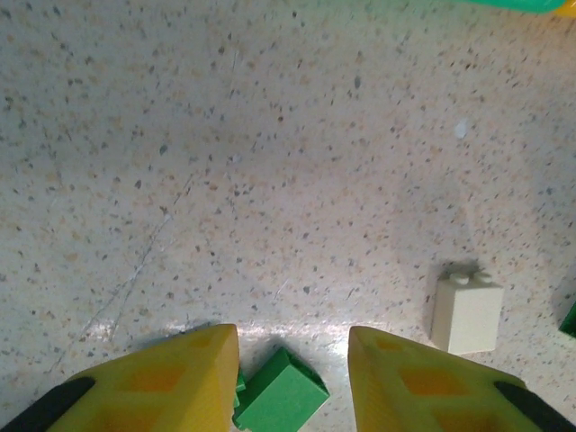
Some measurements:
Which half of the frame is the worse place to drop a tool that must not touch the green lego near <569, 324>, left or right?
A. right B. left
A
If the gripper shifted slightly left, as seen from its camera, would its distance to the green lego near <569, 324> become smaller or larger?
A. larger B. smaller
A
